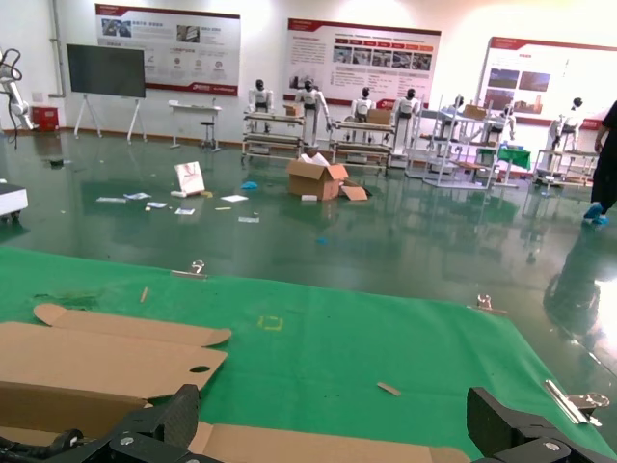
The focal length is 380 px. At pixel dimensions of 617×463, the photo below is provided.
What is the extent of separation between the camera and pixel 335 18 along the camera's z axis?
5358 millimetres

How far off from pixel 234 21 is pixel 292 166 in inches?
114.98

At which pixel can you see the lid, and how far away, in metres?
[318,449], 0.397 metres

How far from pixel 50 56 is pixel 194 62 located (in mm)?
2190

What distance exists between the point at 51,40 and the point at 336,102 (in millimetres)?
4479

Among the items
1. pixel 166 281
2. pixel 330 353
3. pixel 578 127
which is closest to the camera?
pixel 330 353

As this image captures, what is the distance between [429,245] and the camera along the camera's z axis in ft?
10.335

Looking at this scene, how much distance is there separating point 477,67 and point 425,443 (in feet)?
18.756

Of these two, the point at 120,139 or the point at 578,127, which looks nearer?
the point at 578,127

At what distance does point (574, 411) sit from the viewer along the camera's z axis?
1.619ft

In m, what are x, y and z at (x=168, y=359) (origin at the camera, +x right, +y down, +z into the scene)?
(-0.186, 0.164, 0.492)

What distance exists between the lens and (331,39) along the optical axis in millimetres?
5467

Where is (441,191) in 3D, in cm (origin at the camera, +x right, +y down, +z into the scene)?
(168.4, -54.9, 487.0)

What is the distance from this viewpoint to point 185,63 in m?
5.877

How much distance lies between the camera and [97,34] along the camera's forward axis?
5.746m

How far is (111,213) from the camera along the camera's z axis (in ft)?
10.929

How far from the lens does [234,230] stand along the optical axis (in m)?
3.246
